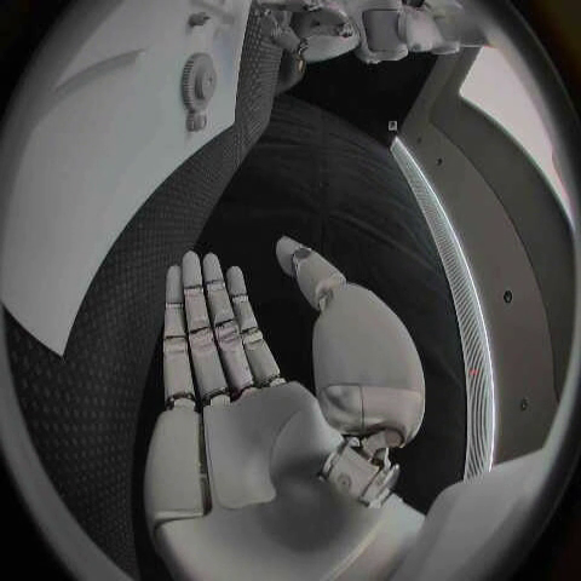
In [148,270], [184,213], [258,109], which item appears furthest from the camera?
[258,109]

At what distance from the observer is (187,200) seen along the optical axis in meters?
0.214

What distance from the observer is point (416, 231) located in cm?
131.9

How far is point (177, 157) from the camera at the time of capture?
15.0 cm

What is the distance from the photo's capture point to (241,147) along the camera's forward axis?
0.386 m

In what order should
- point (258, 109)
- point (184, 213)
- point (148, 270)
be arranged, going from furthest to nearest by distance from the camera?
point (258, 109) > point (184, 213) > point (148, 270)

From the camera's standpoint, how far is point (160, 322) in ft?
0.683

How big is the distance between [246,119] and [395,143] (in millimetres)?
3231

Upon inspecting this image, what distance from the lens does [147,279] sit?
0.526 feet

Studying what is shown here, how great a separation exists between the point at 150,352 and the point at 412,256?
5.255 feet

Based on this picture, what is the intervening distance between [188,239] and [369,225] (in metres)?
1.206

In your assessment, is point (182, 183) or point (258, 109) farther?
point (258, 109)

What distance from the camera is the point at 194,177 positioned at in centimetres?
21.4

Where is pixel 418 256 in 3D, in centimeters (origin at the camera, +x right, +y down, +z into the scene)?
(117.2, -24.0, 115.4)

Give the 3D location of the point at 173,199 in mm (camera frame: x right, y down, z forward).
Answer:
(-153, -99, 179)

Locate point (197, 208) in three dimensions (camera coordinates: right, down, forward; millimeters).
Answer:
(-160, -119, 259)

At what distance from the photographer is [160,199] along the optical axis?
0.495 ft

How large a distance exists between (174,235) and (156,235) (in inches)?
1.81

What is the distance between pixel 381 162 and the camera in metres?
1.773

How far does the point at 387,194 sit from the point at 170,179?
1902mm

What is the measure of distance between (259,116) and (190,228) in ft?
1.453

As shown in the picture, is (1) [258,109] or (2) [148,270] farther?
(1) [258,109]
